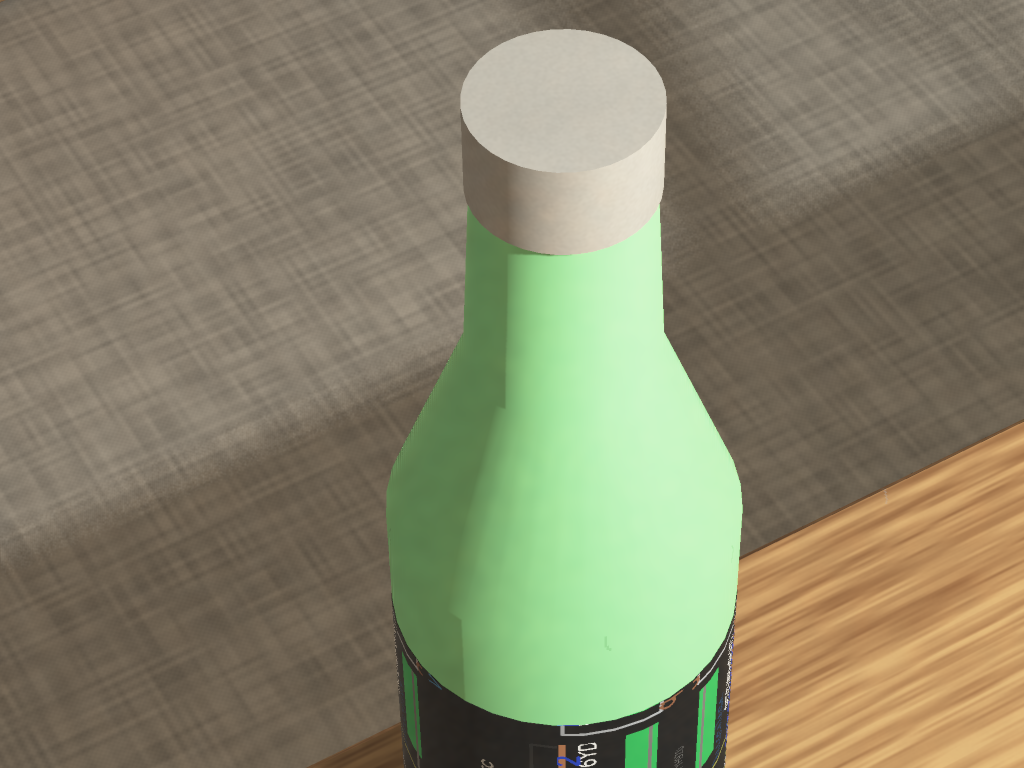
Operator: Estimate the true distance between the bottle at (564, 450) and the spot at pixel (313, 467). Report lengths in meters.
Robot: About 1.02 m.
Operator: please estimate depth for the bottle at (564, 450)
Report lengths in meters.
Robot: About 0.47 m.
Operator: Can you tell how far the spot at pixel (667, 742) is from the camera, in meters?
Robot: About 0.52 m.
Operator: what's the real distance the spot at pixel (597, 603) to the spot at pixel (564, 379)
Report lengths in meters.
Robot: About 0.04 m.
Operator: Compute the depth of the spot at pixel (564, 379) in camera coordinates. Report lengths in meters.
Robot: About 0.46 m.
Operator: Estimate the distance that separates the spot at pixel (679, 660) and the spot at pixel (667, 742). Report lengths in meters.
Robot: About 0.02 m.
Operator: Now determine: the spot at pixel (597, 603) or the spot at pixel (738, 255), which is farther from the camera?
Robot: The spot at pixel (738, 255).
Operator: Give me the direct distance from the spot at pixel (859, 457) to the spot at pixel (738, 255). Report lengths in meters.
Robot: About 0.15 m.
